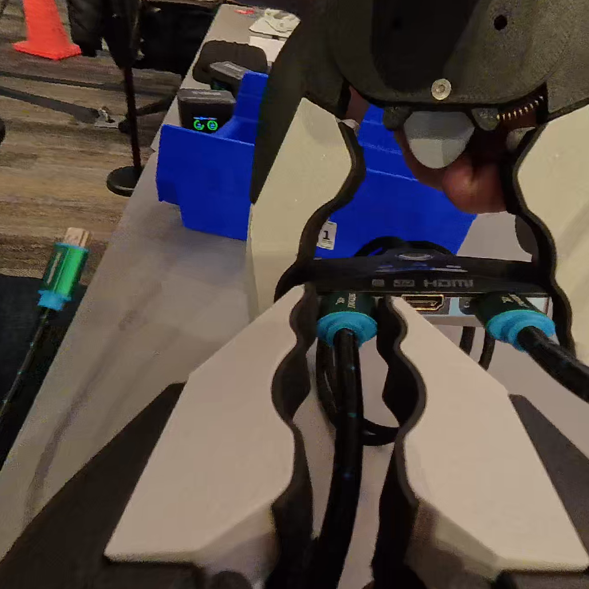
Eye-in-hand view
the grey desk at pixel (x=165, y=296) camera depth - 401 millimetres
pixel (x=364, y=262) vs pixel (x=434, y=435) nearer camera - pixel (x=434, y=435)
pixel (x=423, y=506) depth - 65 millimetres
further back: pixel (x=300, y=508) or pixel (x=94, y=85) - pixel (x=94, y=85)
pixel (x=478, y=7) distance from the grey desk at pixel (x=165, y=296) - 318 millimetres
